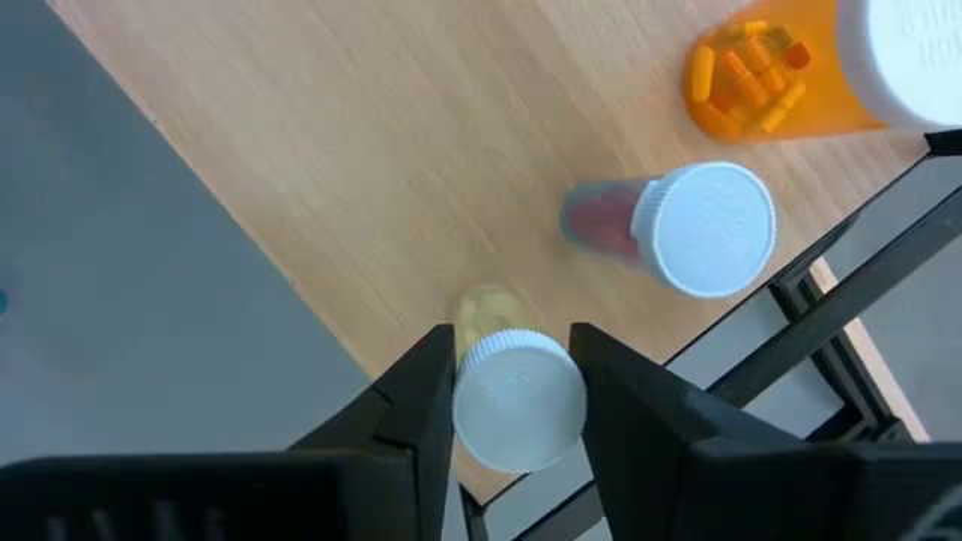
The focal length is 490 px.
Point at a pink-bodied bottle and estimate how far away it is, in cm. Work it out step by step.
Position in the image: (684, 226)
Edge pixels: (668, 173), (668, 286)
Size in the image = 286 − 173 = 113 px
Actual size ≈ 2.2 cm
Depth = focal length × actual size ÷ size in the image = 490 × 2.2 ÷ 113 = 9.5 cm
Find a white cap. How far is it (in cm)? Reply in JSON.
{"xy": [519, 397], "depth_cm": 9.2}
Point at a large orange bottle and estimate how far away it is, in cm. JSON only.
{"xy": [782, 68], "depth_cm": 11.3}
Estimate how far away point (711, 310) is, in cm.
16.2
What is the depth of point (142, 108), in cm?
13.1
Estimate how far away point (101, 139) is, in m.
0.262
